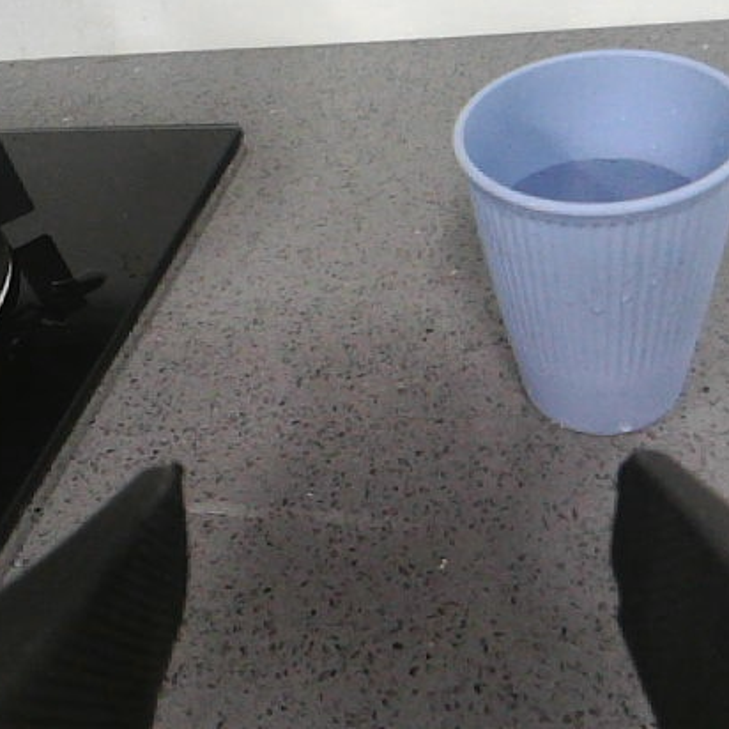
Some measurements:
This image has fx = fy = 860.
1. In the tool frame, where vertically is the light blue ribbed cup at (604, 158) compared with the gripper's line of pointing? No need to be exact.
1 centimeter up
2. Which way is the light blue ribbed cup from the fingertips, left or right, and how far?
(a) 7 centimeters right (b) 7 centimeters left
a
3. How far forward until the jaws are level with the light blue ribbed cup?
(a) 37 centimeters (b) 9 centimeters (c) 73 centimeters (d) 18 centimeters
d
